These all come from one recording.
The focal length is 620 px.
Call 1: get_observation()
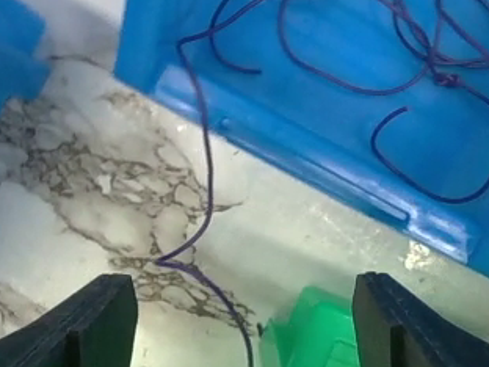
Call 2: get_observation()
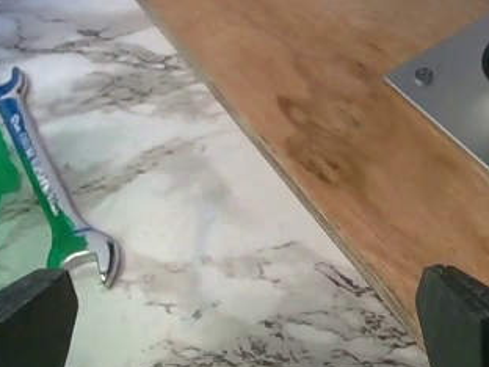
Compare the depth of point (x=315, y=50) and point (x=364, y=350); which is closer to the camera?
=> Point (x=364, y=350).
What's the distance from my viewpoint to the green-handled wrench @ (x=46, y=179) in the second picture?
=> 28.0 cm.
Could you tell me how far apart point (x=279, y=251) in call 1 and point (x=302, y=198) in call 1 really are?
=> 2.5 cm.
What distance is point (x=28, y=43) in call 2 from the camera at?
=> 34.5 cm.
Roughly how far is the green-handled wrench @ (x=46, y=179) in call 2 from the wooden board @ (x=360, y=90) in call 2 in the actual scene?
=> 14.4 cm.
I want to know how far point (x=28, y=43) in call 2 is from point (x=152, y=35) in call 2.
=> 7.2 cm.
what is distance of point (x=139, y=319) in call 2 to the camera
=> 23.2 cm.
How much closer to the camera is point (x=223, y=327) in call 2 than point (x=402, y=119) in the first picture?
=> 3.8 cm.
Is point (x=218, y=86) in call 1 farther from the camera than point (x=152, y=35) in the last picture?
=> No.
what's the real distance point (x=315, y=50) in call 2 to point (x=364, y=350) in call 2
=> 13.8 cm.
